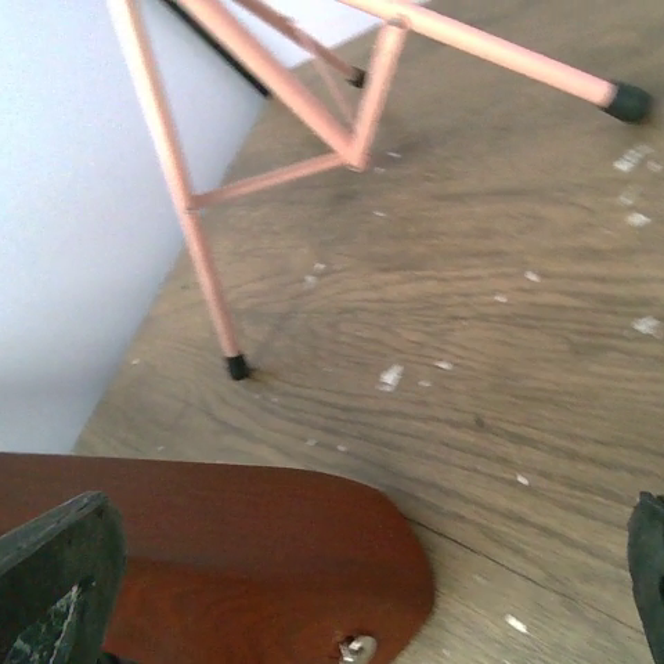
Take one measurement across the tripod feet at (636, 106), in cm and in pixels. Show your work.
Physical size: about 2.4 cm
Opposite edges: (614, 97), (651, 113)
Size in pixels = sqrt((651 - 614)^2 + (113 - 97)^2) = 40 px
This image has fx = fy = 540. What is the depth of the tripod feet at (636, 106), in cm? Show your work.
Depth = focal length * physical size / size in pixels = 540 * 2.4 / 40 = 32.4 cm
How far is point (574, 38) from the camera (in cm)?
40.2
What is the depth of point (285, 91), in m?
0.394
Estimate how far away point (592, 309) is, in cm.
28.5
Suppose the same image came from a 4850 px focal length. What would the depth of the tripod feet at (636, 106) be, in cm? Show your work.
Depth = focal length * physical size / size in pixels = 4850 * 2.4 / 40 = 291.0 cm
